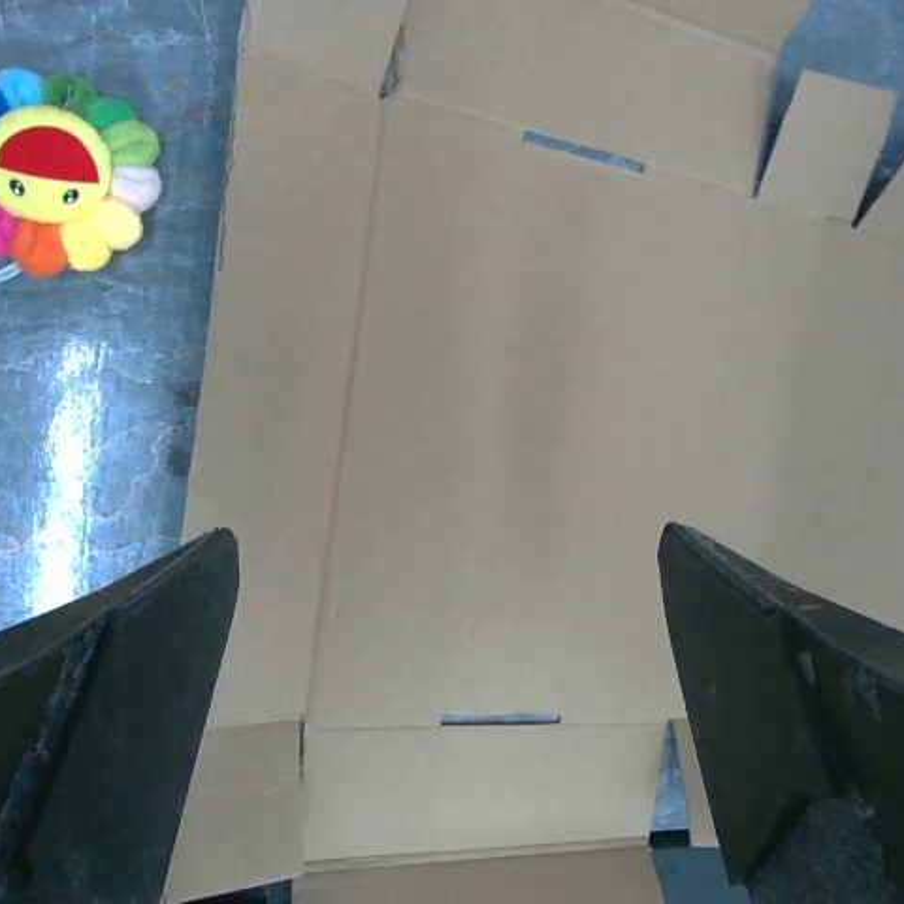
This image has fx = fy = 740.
Looking at the image, how far left or right of the fingertips is the box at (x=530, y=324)? -> Right: 3.4 centimeters
Tell me whether the jaws would still fall short of the slit at (x=539, y=140) once pushed 50 centimeters along their axis. Yes or no? -> No
By how much should the gripper move forward to bring its tips level with the box? -> 16.7 centimeters
In which lateral direction, left or right, does the rainbow flower toy sit relative to the gripper? -> Left
What depth would a depth sensor at the camera report for the rainbow flower toy? -> 24.0 centimeters
Left or right: which way must the jaws travel to line up with the slit at (x=539, y=140)? -> Right
